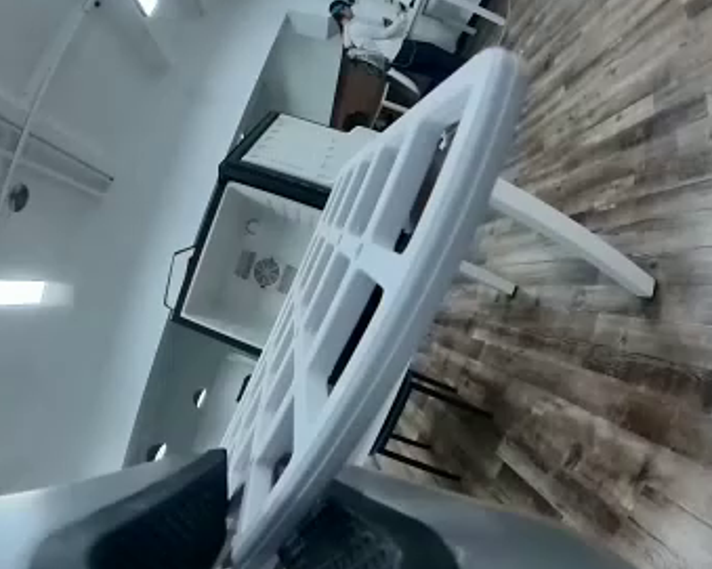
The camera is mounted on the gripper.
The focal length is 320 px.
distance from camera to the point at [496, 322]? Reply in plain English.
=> Approximately 1.56 m.
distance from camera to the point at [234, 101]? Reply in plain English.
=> Approximately 2.85 m.
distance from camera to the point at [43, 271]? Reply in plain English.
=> Approximately 1.95 m.
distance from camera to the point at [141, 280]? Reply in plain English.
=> Approximately 2.71 m.
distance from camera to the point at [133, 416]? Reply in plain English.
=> Approximately 2.69 m.
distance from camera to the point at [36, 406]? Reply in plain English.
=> Approximately 2.00 m.
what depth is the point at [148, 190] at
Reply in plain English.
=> I'd say 2.69 m.
